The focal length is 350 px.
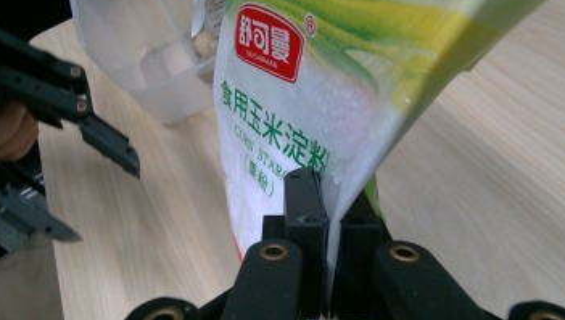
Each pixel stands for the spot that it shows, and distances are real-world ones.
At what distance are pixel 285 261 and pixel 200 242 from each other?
19.3 centimetres

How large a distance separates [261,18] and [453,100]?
0.201 metres

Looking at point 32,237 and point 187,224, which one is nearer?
point 187,224

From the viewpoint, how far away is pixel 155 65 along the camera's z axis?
1.217 ft

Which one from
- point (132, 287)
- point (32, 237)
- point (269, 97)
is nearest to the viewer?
point (269, 97)

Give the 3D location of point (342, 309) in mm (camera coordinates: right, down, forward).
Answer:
(13, 34, 78)

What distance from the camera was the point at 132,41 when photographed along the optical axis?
36.7 centimetres

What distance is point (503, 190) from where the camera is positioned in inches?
8.63

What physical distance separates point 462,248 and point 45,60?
26.5cm

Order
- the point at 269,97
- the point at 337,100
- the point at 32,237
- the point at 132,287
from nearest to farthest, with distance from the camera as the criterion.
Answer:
the point at 337,100, the point at 269,97, the point at 132,287, the point at 32,237

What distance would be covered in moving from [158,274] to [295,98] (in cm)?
18.4

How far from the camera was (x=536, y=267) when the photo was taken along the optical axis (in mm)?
190

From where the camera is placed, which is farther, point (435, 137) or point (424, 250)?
point (435, 137)

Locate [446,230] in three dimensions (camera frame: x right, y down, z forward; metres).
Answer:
(0.101, 0.044, 0.213)

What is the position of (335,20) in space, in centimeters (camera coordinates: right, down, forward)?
(1.3, -3.4, 8.6)

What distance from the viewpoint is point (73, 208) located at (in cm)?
28.9

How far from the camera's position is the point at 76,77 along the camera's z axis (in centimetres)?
20.3

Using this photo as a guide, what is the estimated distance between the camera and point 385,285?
64mm

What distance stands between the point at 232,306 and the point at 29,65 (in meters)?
0.213

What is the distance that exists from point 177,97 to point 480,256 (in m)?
0.243

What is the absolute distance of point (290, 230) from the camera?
0.249ft

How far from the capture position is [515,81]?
264 millimetres

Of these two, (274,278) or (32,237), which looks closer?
(274,278)
